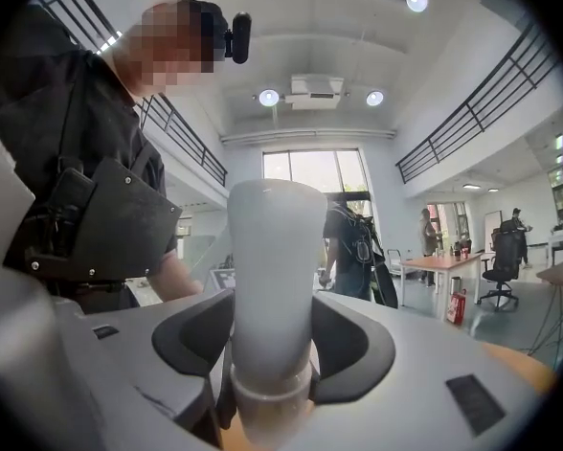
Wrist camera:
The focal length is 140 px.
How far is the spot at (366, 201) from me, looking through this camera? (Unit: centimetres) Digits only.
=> 547.6
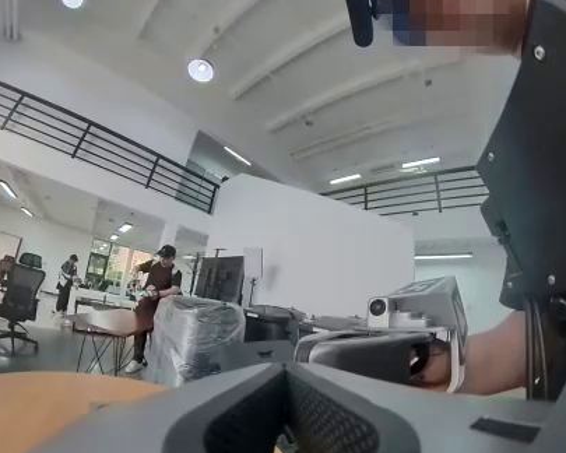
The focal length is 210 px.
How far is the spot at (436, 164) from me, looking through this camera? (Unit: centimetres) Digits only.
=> 685.6
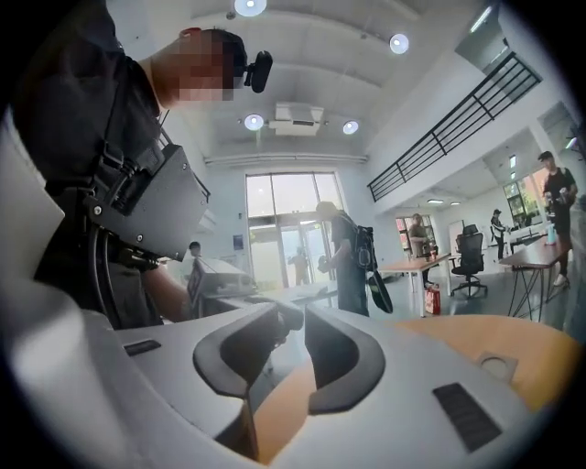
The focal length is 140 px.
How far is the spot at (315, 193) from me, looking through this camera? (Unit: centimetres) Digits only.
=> 619.8
